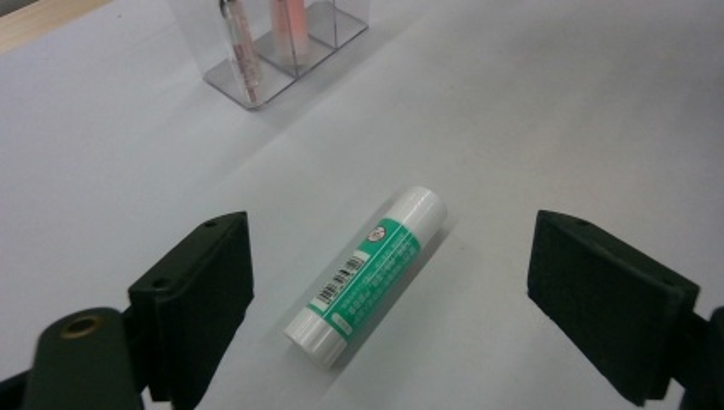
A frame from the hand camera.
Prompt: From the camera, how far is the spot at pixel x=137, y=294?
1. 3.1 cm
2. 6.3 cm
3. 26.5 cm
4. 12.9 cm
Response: 2

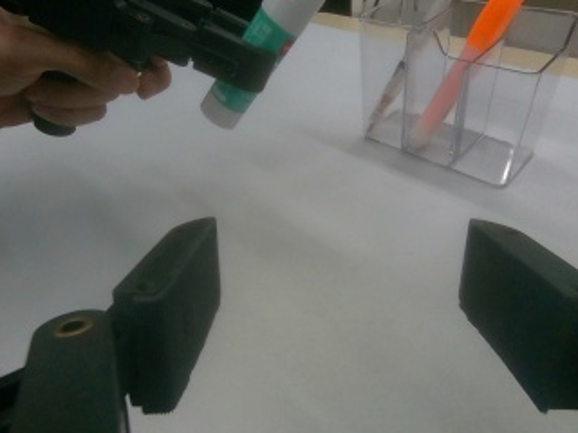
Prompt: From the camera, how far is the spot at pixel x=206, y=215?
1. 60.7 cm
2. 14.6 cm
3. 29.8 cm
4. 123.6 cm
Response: 3

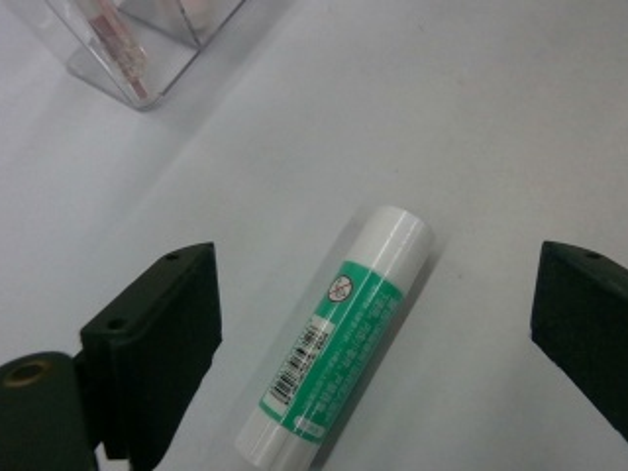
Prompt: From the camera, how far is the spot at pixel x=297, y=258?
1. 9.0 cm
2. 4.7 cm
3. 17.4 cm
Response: 3

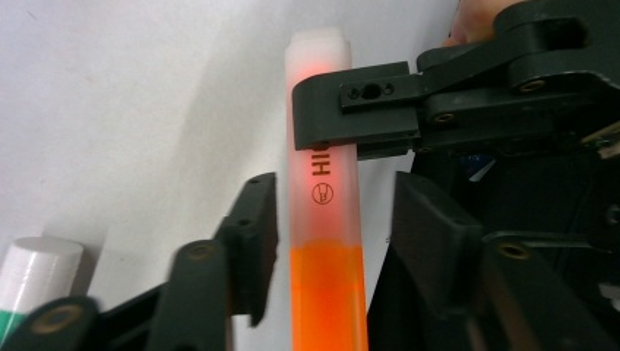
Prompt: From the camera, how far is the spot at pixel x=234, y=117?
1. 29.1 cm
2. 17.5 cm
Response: 2

